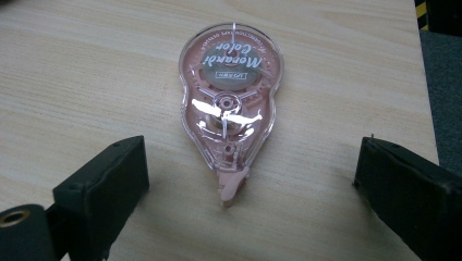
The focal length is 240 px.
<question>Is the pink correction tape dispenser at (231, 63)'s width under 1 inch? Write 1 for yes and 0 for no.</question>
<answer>0</answer>
